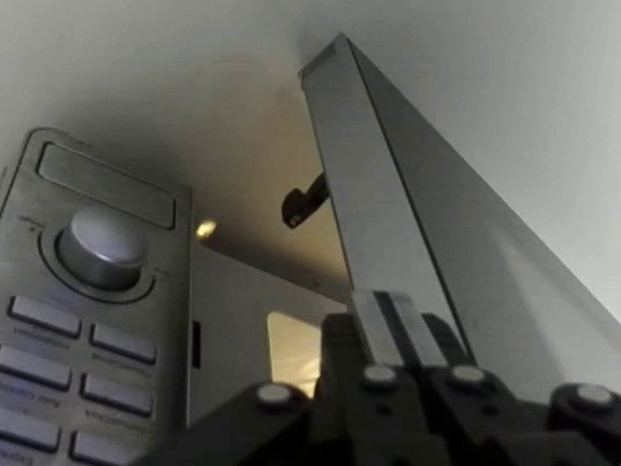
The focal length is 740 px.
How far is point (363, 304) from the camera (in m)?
0.161
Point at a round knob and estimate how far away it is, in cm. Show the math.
Location: (100, 245)
Edges: (67, 227), (140, 271)
Size in the image = sqrt((140 - 67)**2 + (271 - 227)**2) = 85 px
Actual size ~ 3.0 cm
Distance from the camera = focal length * actual size / size in the image = 740 * 3.0 / 85 = 26.1 cm
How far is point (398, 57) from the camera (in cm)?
31.5
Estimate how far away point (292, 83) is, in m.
0.321
